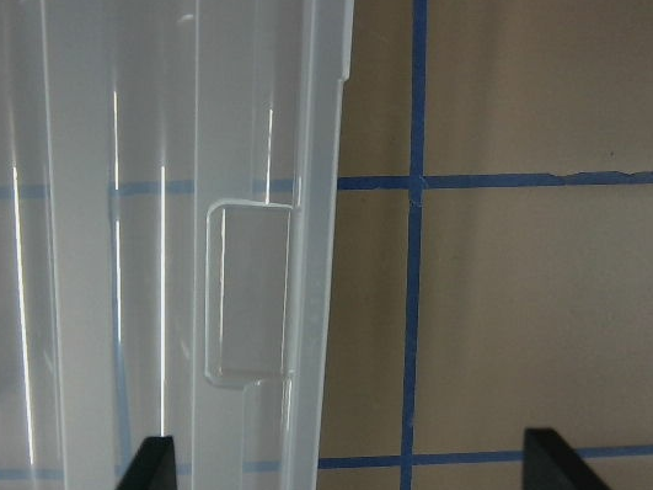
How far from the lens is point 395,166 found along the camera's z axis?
0.434 m

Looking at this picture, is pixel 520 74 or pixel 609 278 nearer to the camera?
pixel 520 74

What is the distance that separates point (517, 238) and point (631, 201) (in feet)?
0.305

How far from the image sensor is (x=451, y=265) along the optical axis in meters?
0.456

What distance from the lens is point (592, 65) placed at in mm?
427

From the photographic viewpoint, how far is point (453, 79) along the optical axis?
1.383ft

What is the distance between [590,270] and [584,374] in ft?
0.300

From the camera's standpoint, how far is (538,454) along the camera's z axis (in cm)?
13.8

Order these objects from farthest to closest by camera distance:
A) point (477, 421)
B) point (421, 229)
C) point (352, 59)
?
point (477, 421), point (421, 229), point (352, 59)

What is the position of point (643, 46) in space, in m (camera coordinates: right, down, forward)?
(0.233, -0.146, 0.427)

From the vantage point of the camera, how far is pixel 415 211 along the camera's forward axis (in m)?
0.444

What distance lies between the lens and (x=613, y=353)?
1.594ft

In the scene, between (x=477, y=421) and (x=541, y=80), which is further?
(x=477, y=421)

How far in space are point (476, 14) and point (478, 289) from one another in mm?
208

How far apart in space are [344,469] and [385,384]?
86 millimetres

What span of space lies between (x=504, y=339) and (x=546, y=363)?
0.142 ft

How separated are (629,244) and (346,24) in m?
0.338

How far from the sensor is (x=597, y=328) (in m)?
0.479

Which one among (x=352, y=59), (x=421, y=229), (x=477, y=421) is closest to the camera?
(x=352, y=59)

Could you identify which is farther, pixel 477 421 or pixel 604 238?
pixel 477 421

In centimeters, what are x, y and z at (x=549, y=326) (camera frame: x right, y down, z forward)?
(18.1, 6.7, 47.5)

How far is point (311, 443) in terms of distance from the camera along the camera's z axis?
26.7 centimetres

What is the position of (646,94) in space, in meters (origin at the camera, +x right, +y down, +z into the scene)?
(0.239, -0.113, 0.435)
